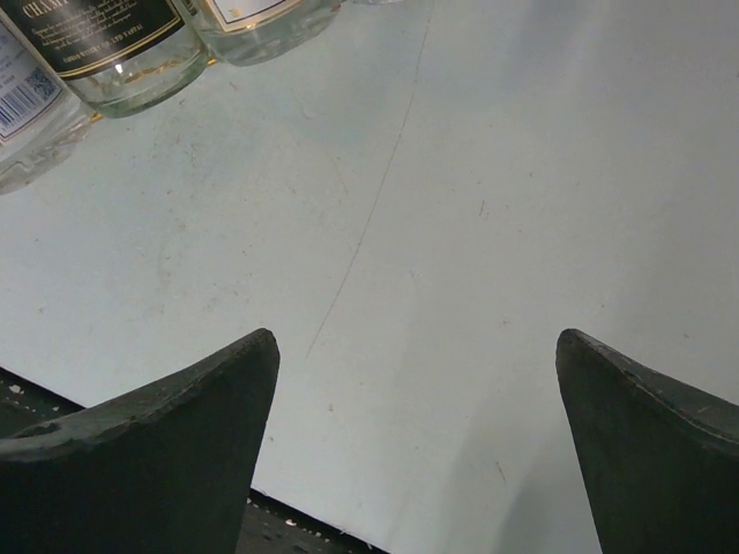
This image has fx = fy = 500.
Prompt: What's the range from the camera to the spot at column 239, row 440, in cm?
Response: Roughly 12.3 cm

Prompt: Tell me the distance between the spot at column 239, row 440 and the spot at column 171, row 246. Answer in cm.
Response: Roughly 25.8 cm

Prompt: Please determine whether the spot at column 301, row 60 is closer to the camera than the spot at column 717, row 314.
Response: No

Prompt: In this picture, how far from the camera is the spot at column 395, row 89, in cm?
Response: Roughly 33.0 cm

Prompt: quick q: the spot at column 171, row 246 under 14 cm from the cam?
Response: No

